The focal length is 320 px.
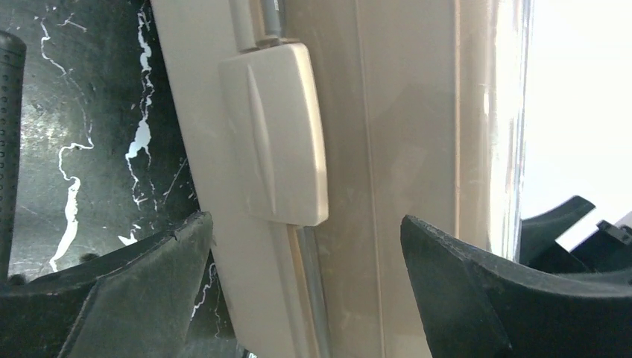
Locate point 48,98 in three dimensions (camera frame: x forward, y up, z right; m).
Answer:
(0.177, 0.046, -0.145)

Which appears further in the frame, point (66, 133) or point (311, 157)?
point (66, 133)

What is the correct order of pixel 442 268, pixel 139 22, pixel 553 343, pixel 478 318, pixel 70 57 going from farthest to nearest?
pixel 139 22, pixel 70 57, pixel 442 268, pixel 478 318, pixel 553 343

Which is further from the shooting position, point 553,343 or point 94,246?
point 94,246

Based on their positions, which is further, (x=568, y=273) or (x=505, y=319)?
(x=568, y=273)

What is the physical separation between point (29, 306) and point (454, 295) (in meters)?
0.100

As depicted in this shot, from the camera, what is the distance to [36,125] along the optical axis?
6.82 inches

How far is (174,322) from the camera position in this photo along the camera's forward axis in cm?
10.9

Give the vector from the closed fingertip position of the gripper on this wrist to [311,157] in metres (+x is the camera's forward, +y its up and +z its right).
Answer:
(0.013, 0.030, 0.003)

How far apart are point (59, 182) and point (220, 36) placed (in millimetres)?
124

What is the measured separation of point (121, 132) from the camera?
21.0 cm

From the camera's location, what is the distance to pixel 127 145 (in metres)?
0.213

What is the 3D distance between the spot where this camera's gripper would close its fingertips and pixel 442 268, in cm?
6.5

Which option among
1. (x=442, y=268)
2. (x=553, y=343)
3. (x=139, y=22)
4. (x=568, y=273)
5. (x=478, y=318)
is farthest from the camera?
(x=568, y=273)

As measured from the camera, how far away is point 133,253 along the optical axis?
0.094 m

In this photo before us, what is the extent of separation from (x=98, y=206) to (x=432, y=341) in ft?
0.661

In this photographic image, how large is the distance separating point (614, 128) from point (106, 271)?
3.021 feet

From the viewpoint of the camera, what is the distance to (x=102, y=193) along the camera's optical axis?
0.663 feet

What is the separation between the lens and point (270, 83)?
160 mm

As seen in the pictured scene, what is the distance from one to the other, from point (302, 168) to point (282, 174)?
0.51 inches

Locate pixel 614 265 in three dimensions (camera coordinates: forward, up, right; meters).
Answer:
(0.282, -0.073, 0.270)

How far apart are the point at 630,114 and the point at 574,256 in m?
0.572

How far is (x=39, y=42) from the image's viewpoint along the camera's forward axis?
0.172 m

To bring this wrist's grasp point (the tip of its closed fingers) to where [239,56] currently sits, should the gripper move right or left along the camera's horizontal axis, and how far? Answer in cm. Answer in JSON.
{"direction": "left", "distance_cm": 3.4}

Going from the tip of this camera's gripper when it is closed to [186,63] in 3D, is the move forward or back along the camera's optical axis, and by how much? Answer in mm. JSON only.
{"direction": "forward", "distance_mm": 36}

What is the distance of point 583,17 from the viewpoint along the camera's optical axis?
2.002 feet

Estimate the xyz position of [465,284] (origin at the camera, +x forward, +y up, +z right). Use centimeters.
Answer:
(8.9, -2.8, 4.3)
